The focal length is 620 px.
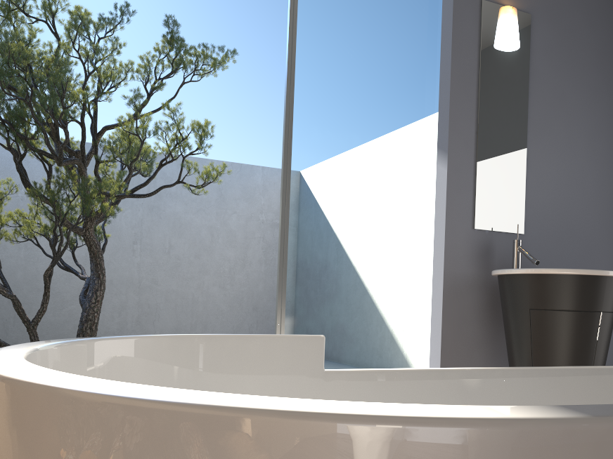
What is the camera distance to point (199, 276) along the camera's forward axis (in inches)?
347

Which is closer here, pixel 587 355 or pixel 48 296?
pixel 587 355

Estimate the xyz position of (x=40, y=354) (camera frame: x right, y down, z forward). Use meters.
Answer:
(-0.34, 0.16, 0.78)

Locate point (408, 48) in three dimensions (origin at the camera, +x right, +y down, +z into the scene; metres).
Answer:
(0.55, -0.98, 3.46)

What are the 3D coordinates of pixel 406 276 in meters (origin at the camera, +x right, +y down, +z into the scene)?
(0.54, 0.26, 3.33)

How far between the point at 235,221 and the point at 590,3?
6.04m

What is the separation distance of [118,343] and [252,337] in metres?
0.28

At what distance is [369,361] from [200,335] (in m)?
2.18

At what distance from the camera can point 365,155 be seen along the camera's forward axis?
10.8ft

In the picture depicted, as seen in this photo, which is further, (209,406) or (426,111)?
(426,111)

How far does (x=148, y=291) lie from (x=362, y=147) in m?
5.91

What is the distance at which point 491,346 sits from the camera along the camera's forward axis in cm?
339

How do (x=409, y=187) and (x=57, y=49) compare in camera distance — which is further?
(x=57, y=49)

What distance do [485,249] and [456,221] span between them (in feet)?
0.80

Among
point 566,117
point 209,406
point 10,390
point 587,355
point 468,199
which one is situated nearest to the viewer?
point 209,406

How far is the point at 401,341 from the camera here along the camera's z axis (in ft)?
10.8

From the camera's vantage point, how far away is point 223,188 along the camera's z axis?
29.8ft

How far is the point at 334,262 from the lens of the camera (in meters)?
3.16

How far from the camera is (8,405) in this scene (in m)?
0.51

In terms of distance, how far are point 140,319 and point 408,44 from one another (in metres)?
6.13

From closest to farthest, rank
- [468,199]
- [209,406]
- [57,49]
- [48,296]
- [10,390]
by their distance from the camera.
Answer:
[209,406] → [10,390] → [468,199] → [57,49] → [48,296]

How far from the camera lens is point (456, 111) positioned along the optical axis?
3412mm

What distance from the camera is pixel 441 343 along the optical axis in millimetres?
3250
